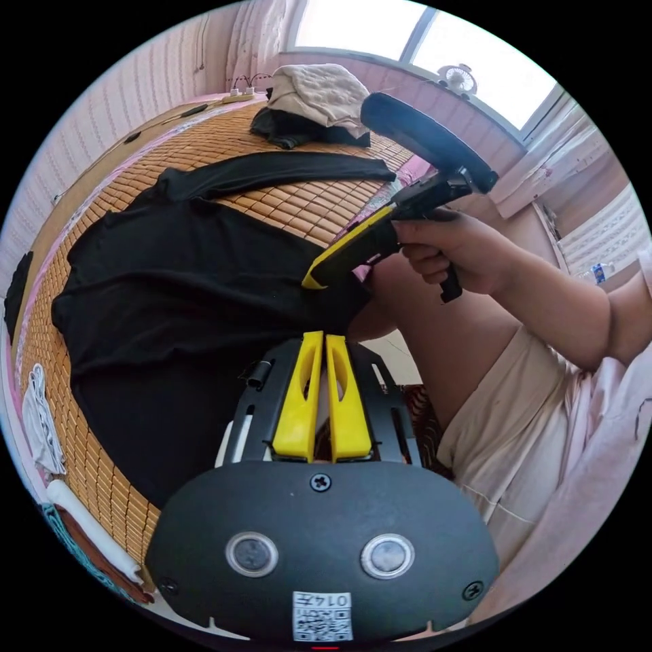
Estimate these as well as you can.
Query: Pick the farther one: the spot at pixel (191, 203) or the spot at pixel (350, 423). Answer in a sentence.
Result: The spot at pixel (191, 203) is the farther one.
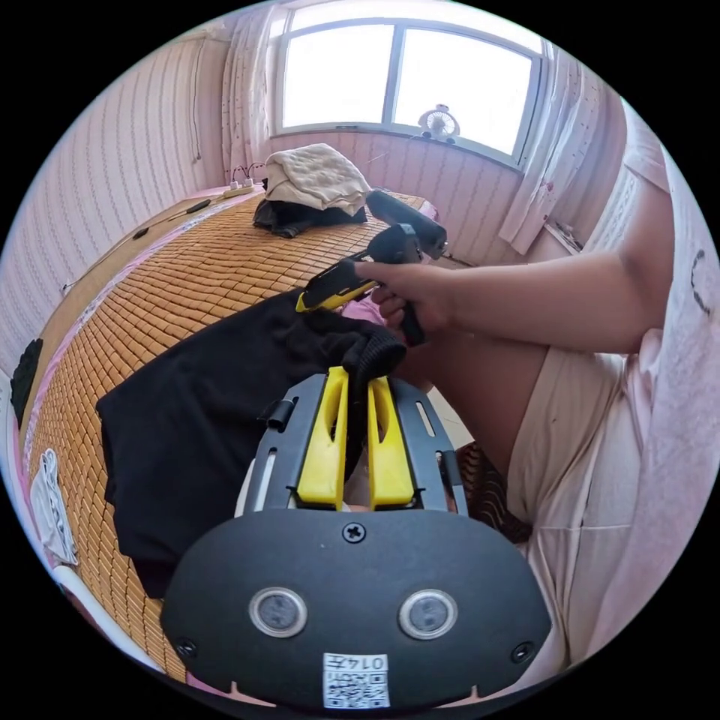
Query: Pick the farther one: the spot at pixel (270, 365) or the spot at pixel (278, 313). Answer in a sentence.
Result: The spot at pixel (278, 313) is the farther one.
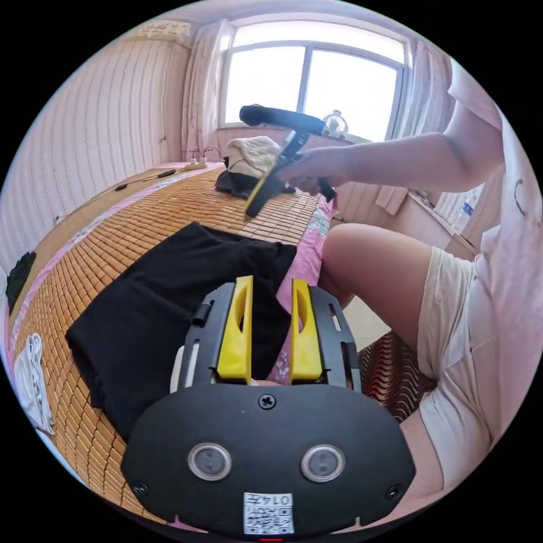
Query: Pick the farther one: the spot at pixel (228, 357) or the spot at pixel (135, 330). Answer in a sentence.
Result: The spot at pixel (135, 330) is the farther one.
